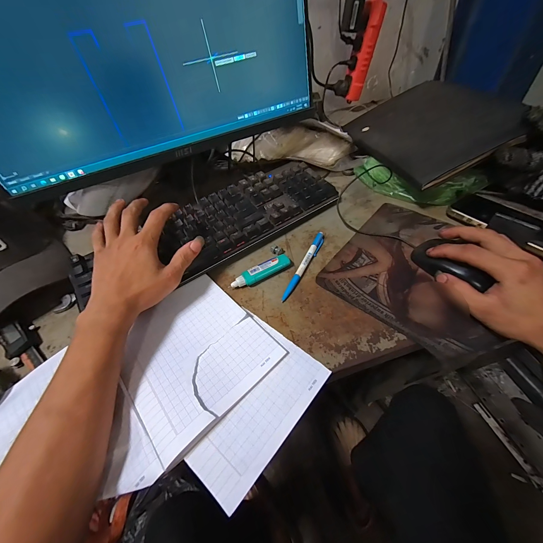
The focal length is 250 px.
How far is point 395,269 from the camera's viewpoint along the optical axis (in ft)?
1.14

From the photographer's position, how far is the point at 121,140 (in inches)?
14.28

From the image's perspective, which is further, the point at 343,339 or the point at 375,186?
the point at 375,186

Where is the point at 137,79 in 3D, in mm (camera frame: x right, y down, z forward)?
(-180, -258, 335)

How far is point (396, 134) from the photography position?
0.47 metres

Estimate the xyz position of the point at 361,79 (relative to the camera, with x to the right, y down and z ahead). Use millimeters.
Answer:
(241, -510, 663)

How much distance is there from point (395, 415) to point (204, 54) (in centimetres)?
70.9

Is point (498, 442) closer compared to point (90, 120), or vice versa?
point (90, 120)

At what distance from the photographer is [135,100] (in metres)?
0.35

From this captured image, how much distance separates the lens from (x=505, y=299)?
263mm

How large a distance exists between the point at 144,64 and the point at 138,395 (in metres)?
0.41

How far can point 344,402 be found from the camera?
861 mm

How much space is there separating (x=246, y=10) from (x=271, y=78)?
0.273 ft

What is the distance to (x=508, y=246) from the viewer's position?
280 millimetres

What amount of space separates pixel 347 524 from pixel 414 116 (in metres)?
1.05

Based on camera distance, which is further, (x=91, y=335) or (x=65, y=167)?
(x=65, y=167)

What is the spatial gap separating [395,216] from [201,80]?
0.36m

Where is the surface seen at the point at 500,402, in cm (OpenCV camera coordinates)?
(80.3, 46.0, 87.2)

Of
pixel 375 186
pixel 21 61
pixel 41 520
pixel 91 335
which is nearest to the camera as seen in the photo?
pixel 41 520

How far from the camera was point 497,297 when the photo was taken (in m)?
0.27

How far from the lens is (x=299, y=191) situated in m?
0.44

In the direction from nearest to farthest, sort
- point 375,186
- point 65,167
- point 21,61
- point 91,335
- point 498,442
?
point 91,335 → point 21,61 → point 65,167 → point 375,186 → point 498,442

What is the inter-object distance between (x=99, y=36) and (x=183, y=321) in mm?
359
